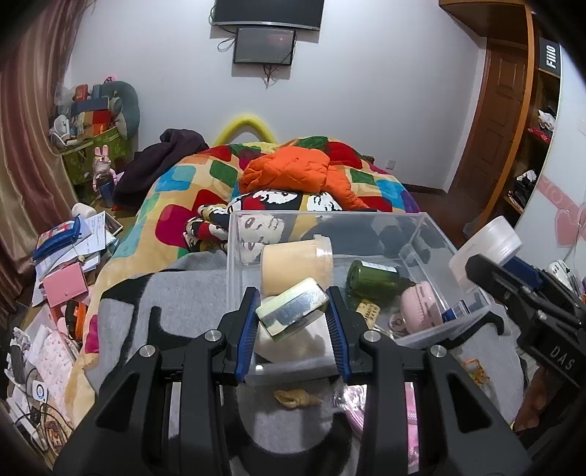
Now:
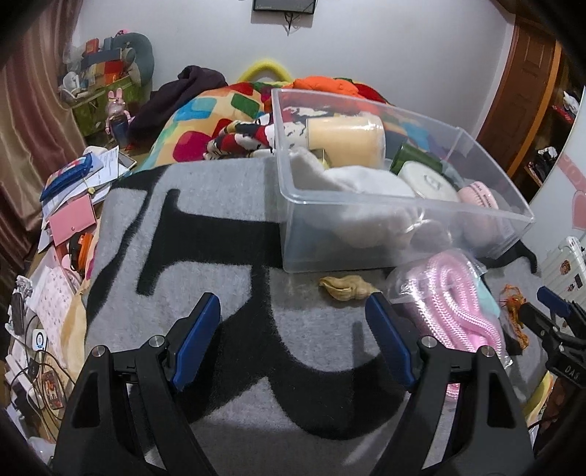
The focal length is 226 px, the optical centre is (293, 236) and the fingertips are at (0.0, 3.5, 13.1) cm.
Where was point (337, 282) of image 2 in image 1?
[286, 395]
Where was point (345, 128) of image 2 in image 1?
[296, 256]
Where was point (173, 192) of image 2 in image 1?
[156, 310]
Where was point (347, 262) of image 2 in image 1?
[296, 376]
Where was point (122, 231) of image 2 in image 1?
[119, 344]
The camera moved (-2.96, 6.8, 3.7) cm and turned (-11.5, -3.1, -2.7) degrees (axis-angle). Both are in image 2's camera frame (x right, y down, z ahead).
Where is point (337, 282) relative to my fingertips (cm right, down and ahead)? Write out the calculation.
In image 1: (286, 395)
Lens distortion: too large to triangulate
Depth ~ 13.5 cm
Right of the camera ~ 2.7 cm
Down from the camera ~ 2.9 cm
Offset = (right, down, depth) - fingertips = (2.7, 2.9, 13.5) - (0.0, 3.5, 13.1) = (2.7, -0.6, 0.4) cm
Is that point where the fingertips would close? maybe
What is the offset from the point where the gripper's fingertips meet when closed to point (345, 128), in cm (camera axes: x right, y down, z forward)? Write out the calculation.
In image 1: (296, 256)
Lens distortion: too large to triangulate
Depth ~ 16.7 cm
Right of the camera ~ 4.3 cm
Down from the camera ~ -8.9 cm
Offset = (right, down, depth) - fingertips = (4.3, -8.9, 16.7) - (0.0, 3.5, 13.1) = (4.3, -12.4, 3.6) cm
Is that point where the fingertips would close? no
